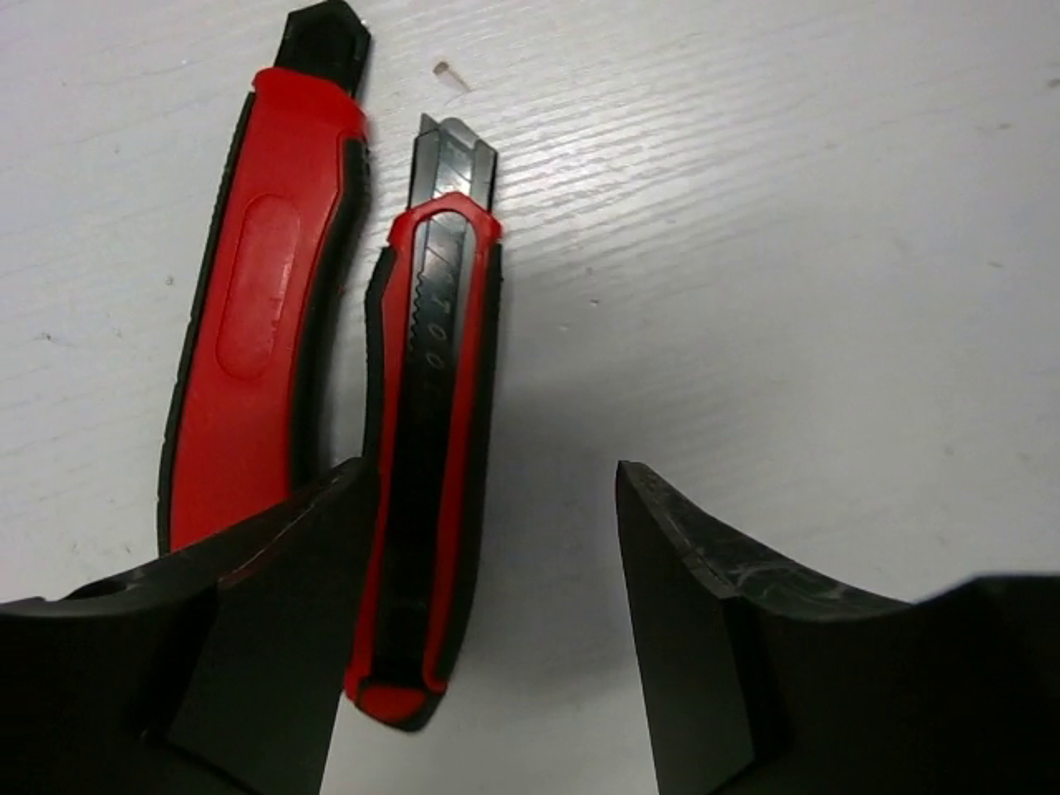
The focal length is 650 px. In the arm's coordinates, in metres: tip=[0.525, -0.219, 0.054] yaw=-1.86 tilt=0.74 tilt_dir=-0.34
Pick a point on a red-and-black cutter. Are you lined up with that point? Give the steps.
Red-and-black cutter: at (433, 302)
Spot straight below the gripper: (494, 453)
Gap right in the image ≈ -0.015 m
Gap up in the image ≈ 0.039 m
Image right, in the arm's axes = (cos(yaw), sin(yaw)) = (cos(-1.86), sin(-1.86)) = (-0.285, -0.958)
Image up, in the arm's axes = (-sin(yaw), cos(yaw)) = (0.958, -0.285)
Move = gap right × image right + gap up × image up = -0.015 × (-0.285, -0.958) + 0.039 × (0.958, -0.285) = (0.042, 0.003) m
Target = tip + move = (0.525, -0.219) + (0.042, 0.003) = (0.567, -0.216) m
Length of the move = √(0.042² + 0.003²) = 0.042 m
Lined up (within 0.02 m)? 0.042 ≥ 0.02, so no
